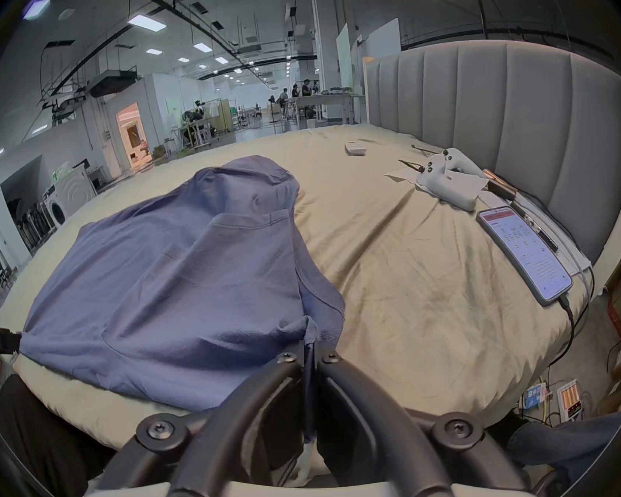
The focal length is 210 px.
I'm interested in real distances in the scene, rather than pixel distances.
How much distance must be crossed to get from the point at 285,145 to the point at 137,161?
25.328 ft

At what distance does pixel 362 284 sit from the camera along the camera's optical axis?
0.175 metres

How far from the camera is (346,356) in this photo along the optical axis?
0.414 ft

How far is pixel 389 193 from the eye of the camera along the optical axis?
0.303m

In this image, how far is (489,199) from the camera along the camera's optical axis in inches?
10.50

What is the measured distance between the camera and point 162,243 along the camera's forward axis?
0.825 ft

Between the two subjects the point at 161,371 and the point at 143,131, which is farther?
the point at 143,131

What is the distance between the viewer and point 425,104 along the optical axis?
0.502 metres

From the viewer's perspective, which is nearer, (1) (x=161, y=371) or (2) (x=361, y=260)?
(1) (x=161, y=371)

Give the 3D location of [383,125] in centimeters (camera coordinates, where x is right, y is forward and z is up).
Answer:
(33.1, 81.6, 56.2)

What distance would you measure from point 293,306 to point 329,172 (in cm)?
32.1

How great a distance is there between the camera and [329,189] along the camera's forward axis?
33.1cm

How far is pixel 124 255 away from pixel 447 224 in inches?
18.41

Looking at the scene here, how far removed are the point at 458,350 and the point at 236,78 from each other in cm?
757.1

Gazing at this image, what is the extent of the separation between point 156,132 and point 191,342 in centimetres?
767.8

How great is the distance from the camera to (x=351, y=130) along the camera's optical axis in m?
0.815

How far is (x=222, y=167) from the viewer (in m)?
0.350

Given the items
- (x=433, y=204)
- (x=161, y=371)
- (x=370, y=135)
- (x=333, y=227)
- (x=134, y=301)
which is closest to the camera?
(x=161, y=371)

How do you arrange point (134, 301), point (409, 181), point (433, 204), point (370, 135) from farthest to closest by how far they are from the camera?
point (370, 135) > point (409, 181) > point (433, 204) > point (134, 301)

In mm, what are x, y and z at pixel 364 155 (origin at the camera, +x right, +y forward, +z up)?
(132, 472, 227)

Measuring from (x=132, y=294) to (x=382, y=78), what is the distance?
1049 millimetres

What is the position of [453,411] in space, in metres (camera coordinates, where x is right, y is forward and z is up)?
(0.089, 0.083, -0.100)

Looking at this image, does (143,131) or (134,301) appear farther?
(143,131)
